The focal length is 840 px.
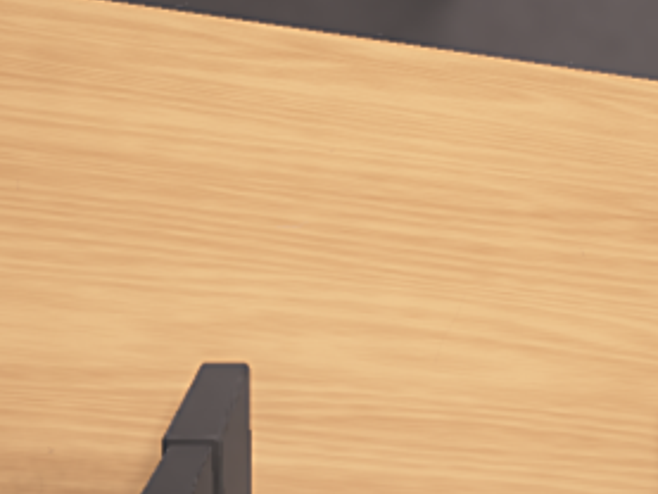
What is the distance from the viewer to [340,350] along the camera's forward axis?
8.16 inches

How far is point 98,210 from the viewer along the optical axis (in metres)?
0.22

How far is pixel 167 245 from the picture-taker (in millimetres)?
216

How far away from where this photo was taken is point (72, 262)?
0.21 meters

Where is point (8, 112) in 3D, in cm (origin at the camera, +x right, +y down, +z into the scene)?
(-8.7, -3.7, 23.2)

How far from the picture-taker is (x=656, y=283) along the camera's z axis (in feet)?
0.75

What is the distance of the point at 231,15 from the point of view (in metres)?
1.43

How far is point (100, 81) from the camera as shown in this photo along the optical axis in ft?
0.79

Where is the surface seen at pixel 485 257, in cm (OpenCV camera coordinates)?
(4.2, 0.3, 22.6)

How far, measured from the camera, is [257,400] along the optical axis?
0.20 metres

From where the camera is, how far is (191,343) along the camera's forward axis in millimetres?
204
